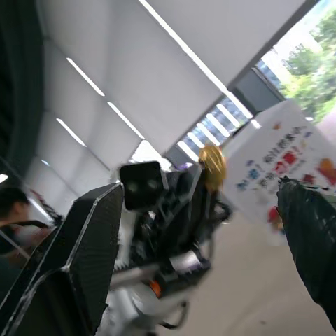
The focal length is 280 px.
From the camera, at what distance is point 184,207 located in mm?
160

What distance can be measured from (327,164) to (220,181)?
11.16 inches

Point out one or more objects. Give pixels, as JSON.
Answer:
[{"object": "person", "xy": [1, 211]}]

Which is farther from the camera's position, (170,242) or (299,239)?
(170,242)

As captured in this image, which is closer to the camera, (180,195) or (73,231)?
(73,231)

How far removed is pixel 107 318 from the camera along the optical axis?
242 millimetres

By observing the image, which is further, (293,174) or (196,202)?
(293,174)

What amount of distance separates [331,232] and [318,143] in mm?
342

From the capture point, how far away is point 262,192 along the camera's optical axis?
37.0cm

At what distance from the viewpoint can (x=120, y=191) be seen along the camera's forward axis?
0.337 feet

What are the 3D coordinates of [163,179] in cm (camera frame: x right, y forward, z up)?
(-0.4, 23.0, -1.0)

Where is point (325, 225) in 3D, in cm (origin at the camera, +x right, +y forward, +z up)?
(4.1, 7.1, -1.5)

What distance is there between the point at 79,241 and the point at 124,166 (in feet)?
0.532

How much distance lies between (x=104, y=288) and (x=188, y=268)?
0.106 metres

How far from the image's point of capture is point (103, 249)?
7.8 centimetres

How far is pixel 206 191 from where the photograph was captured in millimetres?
155

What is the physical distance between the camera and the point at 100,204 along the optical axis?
8.0cm

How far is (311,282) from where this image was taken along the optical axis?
3.06 inches
